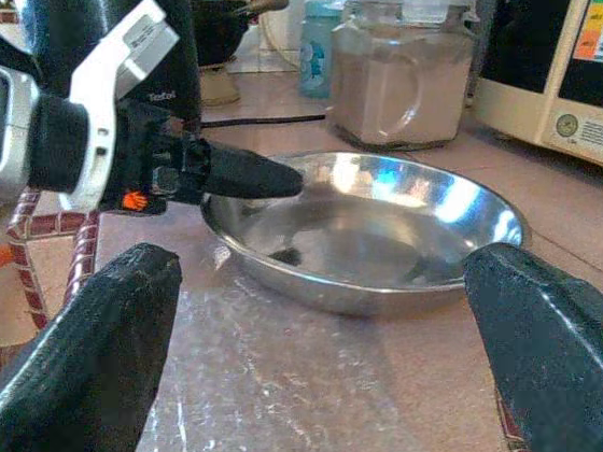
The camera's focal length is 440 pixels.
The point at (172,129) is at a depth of 23.2 centimeters.
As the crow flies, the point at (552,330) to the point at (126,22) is 23.8 centimeters.
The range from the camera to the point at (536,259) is 8.6 centimeters.
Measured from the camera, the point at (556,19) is 37.3 centimeters away.
